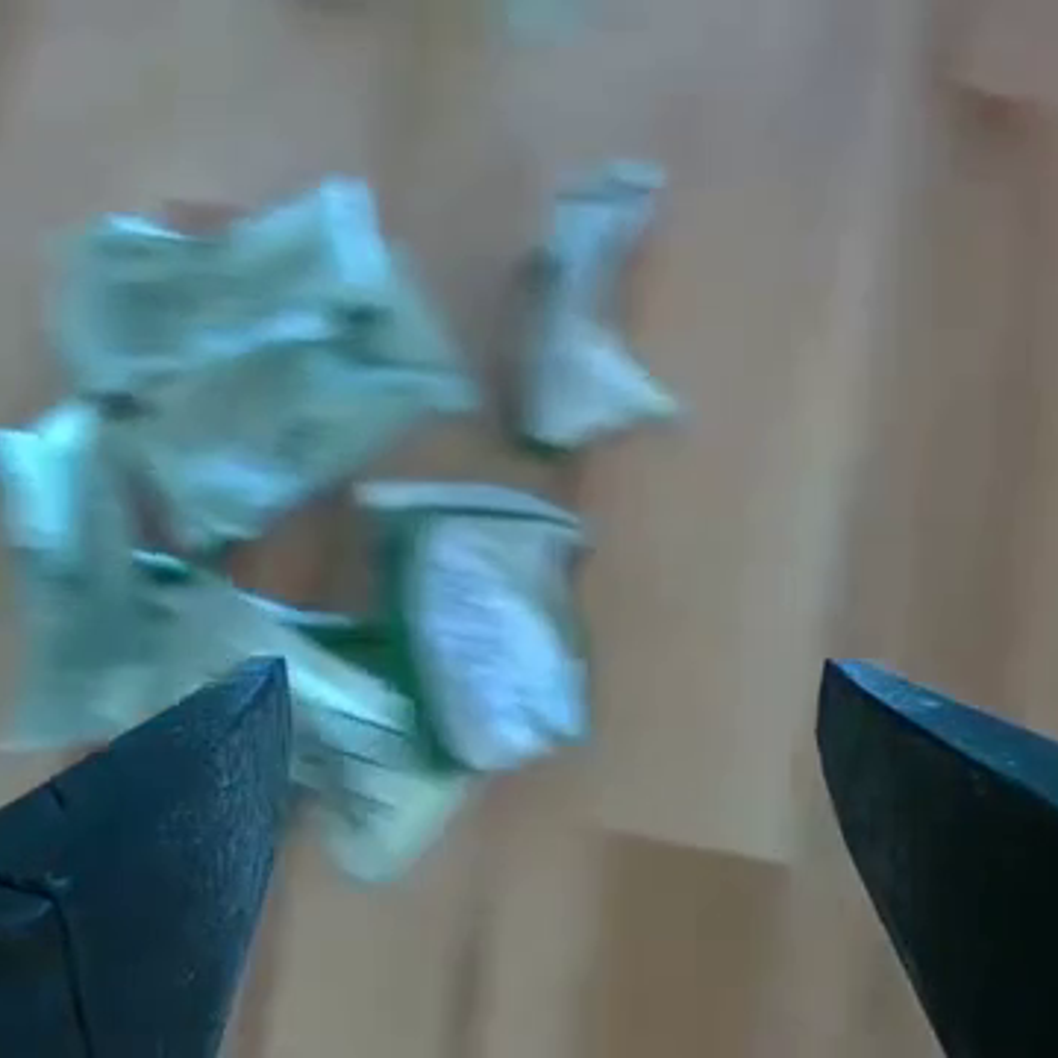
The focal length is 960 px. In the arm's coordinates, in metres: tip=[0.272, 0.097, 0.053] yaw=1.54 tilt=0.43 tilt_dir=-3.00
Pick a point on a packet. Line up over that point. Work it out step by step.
Packet: at (595, 395)
Going straight down, the gripper lands at: (558, 662)
Gap right in the picture: about 0.007 m
Gap up in the picture: about 0.046 m
Picture right, in the arm's axes = (cos(yaw), sin(yaw)) = (cos(1.54), sin(1.54)) = (0.031, 1.000)
Picture up, in the arm's axes = (-sin(yaw), cos(yaw)) = (-1.000, 0.031)
Move = gap right * picture right + gap up * picture up = 0.007 * (0.031, 1.000) + 0.046 * (-1.000, 0.031) = (-0.046, 0.008) m
Target = tip + move = (0.272, 0.097) + (-0.046, 0.008) = (0.226, 0.105) m
Distance to move = sqrt((-0.046)^2 + 0.008^2) = 0.047 m
Lined up before the move (within 0.02 m)? 0.047 >= 0.02, so no
